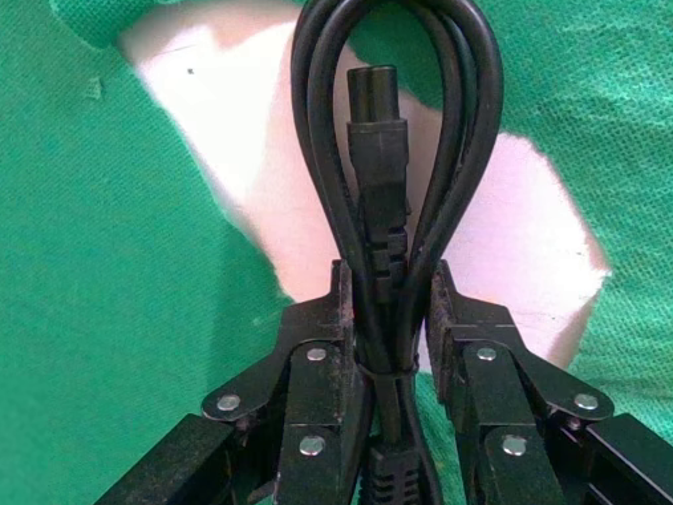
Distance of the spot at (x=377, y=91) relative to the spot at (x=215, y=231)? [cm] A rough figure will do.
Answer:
It's about 8 centimeters.
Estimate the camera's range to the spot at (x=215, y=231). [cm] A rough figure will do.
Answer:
Somewhere near 19 centimeters.
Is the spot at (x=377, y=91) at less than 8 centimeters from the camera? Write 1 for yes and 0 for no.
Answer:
0
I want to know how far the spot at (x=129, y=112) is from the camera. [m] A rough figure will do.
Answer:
It's roughly 0.19 meters from the lens.
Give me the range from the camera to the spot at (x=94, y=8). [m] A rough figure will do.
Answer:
Around 0.17 meters.
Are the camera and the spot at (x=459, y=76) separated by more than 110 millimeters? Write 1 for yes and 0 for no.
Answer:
1
